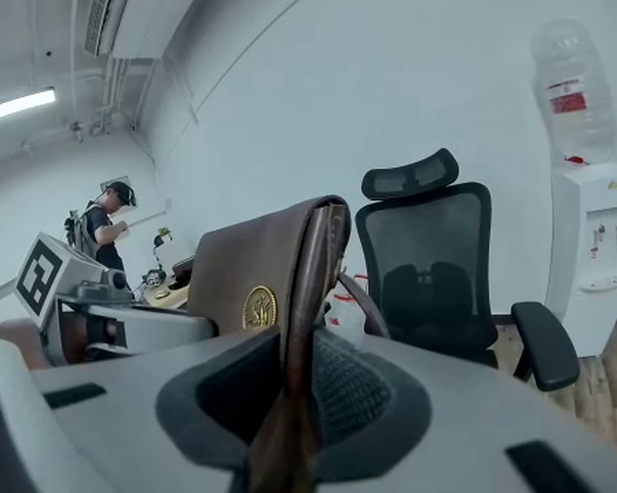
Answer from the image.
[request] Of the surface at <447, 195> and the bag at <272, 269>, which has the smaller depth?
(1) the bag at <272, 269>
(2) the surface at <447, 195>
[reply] (1)
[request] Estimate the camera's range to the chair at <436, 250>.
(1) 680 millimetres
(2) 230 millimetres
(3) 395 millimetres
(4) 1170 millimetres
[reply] (1)
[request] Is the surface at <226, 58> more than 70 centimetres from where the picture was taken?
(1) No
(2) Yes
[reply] (2)
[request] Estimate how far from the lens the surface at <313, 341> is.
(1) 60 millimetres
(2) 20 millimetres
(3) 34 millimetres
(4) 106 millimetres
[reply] (4)
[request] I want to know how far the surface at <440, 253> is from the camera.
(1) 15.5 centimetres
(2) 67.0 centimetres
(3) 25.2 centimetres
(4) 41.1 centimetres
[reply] (2)
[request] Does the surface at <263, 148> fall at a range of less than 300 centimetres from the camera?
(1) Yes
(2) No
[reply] (1)
